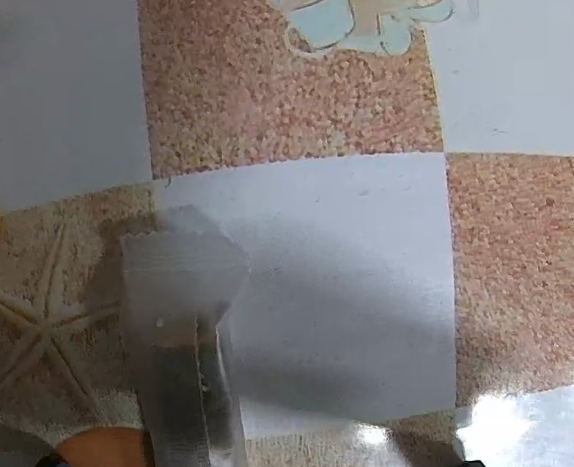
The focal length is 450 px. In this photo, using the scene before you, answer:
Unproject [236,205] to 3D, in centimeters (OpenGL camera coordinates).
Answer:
(-1.1, 0.6, -9.6)

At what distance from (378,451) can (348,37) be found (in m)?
0.098

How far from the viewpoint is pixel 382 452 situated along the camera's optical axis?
99 mm

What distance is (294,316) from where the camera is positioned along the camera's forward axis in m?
0.097

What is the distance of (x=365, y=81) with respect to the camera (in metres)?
0.097

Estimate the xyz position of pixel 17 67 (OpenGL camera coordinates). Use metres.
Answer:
(-0.063, 0.044, -0.091)

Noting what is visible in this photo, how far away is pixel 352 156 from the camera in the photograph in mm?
97

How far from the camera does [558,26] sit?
9.8 centimetres

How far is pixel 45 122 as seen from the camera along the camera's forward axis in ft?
0.302

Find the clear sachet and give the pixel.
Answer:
(195, 418)

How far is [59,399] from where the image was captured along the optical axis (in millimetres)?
93

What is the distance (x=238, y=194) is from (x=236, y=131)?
14 mm

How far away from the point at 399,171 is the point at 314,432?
6.3 cm

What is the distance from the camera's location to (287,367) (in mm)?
97
